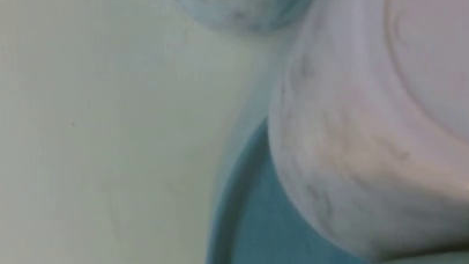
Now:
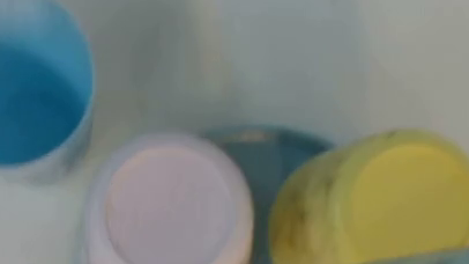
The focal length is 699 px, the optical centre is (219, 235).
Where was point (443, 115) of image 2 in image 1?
out of view
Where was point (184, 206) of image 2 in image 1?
out of view
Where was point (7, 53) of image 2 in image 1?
out of view
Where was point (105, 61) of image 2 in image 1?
out of view
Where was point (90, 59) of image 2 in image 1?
out of view
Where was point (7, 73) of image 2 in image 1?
out of view
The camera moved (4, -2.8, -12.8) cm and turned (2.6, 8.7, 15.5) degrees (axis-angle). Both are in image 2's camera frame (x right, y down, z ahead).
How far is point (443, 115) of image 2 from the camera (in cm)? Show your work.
In image 1: out of view, so can't triangulate
Depth by eye ≈ 41.5 cm
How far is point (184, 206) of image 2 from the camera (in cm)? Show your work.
In image 1: out of view, so can't triangulate
Depth by eye ≈ 23.9 cm
